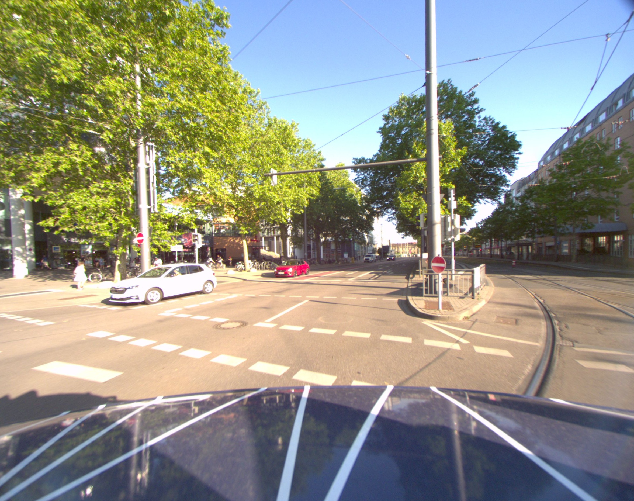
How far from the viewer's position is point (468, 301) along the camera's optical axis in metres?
8.84

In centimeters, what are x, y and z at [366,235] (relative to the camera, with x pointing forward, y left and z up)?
(5082, -982, 302)

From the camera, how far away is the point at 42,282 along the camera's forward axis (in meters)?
18.3

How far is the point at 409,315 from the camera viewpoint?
688 cm

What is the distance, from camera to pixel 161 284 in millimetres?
8937

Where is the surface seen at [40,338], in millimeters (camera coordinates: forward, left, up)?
(5223, 6324, -2000)

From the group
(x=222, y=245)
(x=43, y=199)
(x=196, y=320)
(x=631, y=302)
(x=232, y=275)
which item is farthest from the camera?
(x=222, y=245)

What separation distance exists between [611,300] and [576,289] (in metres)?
3.25

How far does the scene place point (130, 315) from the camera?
24.2 ft

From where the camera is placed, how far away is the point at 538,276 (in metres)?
19.1

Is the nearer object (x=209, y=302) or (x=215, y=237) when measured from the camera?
(x=209, y=302)

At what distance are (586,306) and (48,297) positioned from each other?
22.1m

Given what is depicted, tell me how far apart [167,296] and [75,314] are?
272cm

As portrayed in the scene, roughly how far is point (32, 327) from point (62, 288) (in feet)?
37.3

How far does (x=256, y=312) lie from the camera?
24.1ft

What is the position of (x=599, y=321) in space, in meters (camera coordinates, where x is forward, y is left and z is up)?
(6.47, -7.18, -1.82)

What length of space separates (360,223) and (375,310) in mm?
39530

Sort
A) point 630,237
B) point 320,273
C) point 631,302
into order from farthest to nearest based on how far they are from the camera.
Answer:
point 630,237
point 320,273
point 631,302

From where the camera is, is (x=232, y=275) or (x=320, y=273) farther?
(x=320, y=273)

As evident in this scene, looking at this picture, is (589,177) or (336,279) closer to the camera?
(336,279)

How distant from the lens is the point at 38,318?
284 inches

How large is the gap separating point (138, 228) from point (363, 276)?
52.6 ft

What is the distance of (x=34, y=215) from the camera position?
26.6 meters
